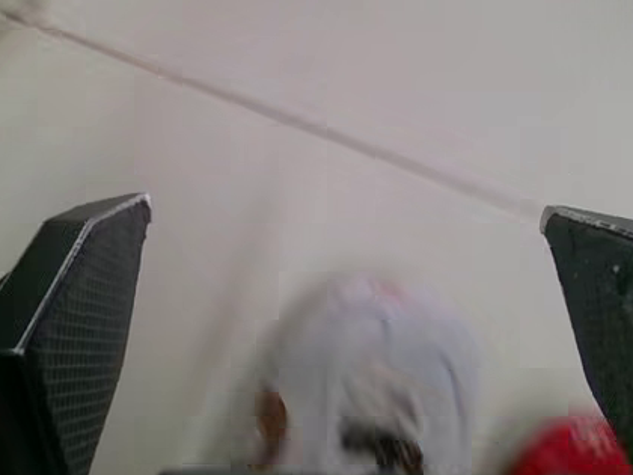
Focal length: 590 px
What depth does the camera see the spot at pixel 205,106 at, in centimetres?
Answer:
28.1 cm.
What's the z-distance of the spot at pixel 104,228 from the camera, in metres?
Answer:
0.080 m.
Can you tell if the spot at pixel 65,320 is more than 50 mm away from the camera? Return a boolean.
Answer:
True
